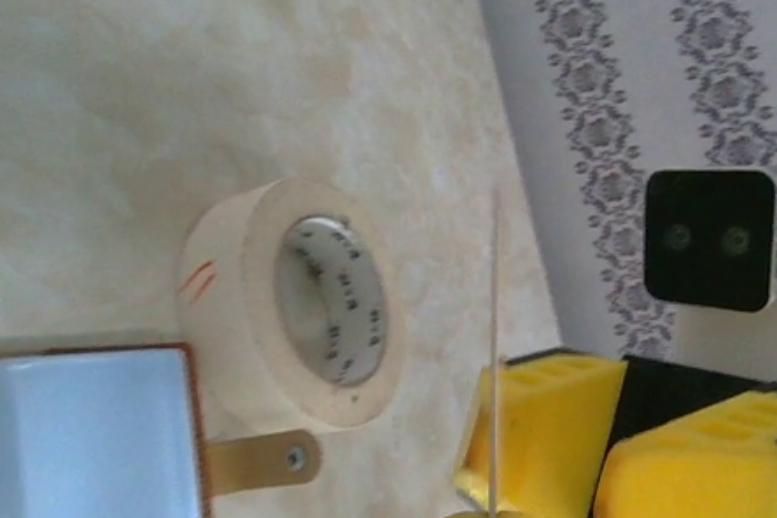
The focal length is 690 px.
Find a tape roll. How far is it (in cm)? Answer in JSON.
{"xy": [272, 371], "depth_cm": 26.9}
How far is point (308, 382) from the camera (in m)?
0.287
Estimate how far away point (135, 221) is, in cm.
27.0
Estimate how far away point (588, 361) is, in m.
0.198
